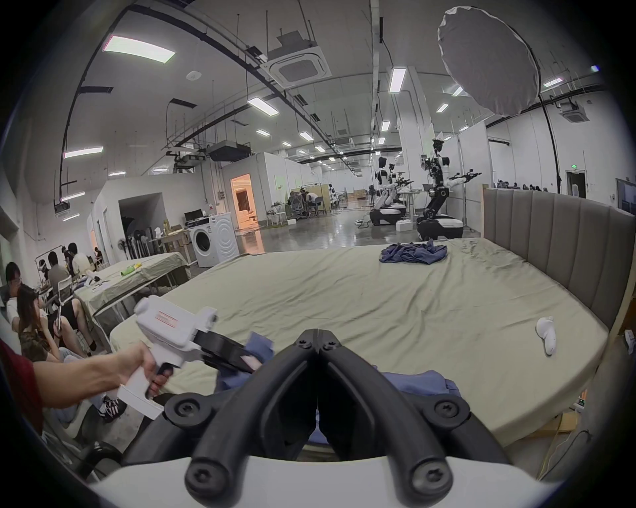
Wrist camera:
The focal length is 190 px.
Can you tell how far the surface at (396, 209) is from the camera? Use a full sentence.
The range from the camera to the surface at (396, 209) is 4.177 m.

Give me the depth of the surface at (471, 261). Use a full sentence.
Seen from the camera, the surface at (471, 261) lies at a depth of 0.715 m.

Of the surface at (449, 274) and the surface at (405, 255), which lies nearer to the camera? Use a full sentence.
Comparing the surface at (449, 274) with the surface at (405, 255), the nearer to the camera is the surface at (449, 274).

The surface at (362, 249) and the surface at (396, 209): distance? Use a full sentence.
Measured in 3D, the distance from the surface at (362, 249) to the surface at (396, 209) is 3.568 m.

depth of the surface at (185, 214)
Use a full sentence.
The surface at (185, 214) lies at roughly 6.177 m from the camera.

